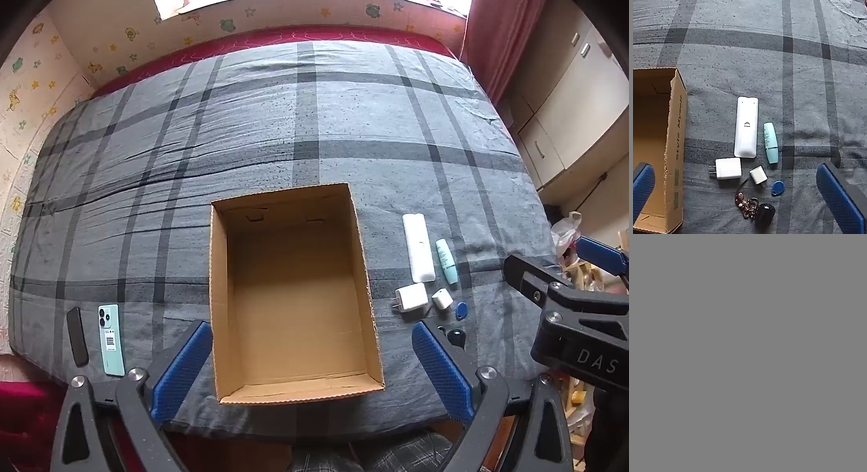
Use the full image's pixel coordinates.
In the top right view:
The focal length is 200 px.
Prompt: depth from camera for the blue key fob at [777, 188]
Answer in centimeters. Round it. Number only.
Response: 39

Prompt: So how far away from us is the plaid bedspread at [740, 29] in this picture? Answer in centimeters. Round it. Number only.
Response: 51

